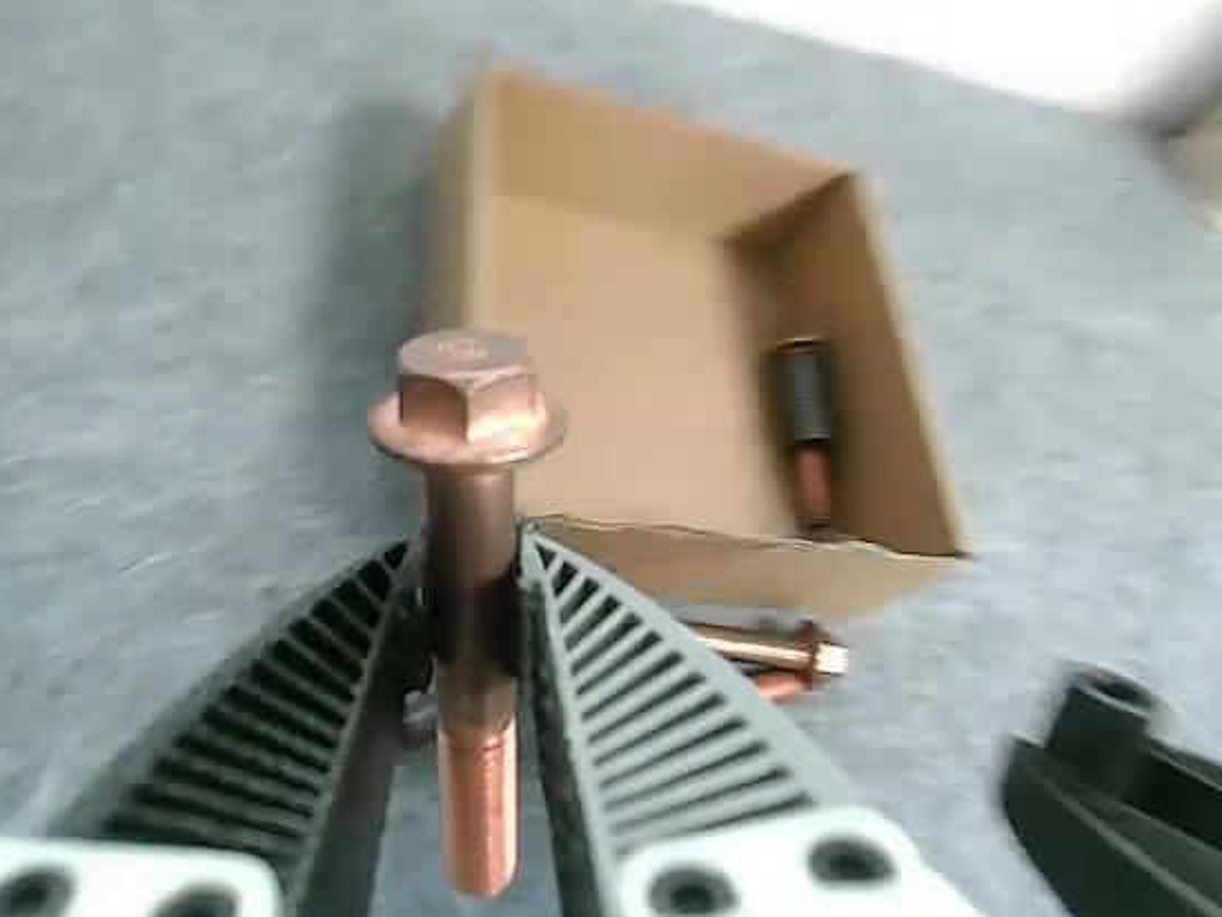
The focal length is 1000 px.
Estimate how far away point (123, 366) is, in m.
0.288
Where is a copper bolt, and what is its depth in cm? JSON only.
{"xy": [468, 415], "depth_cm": 10.1}
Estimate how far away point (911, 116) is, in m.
0.482
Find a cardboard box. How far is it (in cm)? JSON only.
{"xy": [651, 243], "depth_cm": 38.0}
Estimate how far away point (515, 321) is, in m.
0.339
